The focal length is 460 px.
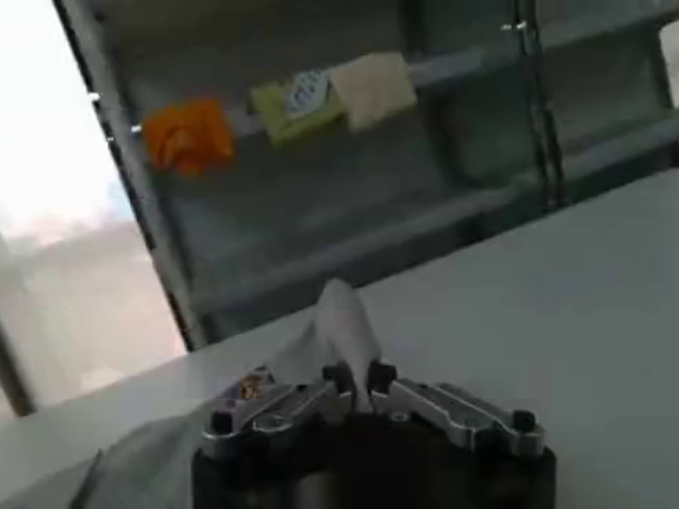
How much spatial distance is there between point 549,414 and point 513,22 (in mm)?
1076

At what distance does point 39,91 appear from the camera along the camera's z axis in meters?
1.437

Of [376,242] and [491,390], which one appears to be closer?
[491,390]

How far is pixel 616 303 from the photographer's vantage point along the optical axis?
14.77 inches

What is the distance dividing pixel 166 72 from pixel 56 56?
40.7cm

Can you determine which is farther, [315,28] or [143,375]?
[315,28]

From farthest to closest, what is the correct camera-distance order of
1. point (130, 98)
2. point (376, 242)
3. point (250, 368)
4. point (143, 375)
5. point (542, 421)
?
1. point (130, 98)
2. point (376, 242)
3. point (143, 375)
4. point (250, 368)
5. point (542, 421)

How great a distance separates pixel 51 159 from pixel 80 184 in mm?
115

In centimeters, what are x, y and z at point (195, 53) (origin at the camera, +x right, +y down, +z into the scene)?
(-43.3, -60.4, 136.3)

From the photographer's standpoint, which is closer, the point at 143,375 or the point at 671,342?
the point at 671,342

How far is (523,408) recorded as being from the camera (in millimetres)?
285

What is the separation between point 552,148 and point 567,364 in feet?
3.200

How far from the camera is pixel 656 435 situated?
0.236 m

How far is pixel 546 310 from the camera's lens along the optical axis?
1.307 feet

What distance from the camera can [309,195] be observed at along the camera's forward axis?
1.483 metres

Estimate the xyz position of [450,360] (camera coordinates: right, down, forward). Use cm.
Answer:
(8.8, 8.5, 36.5)

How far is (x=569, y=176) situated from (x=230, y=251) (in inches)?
40.50

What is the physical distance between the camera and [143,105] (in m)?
1.346

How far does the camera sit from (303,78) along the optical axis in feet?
3.527

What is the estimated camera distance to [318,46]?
1.458m

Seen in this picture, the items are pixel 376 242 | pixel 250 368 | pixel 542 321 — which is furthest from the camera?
pixel 376 242

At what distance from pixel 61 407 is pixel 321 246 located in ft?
2.568

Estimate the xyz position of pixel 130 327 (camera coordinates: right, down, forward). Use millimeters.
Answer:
(-748, 260, 1609)
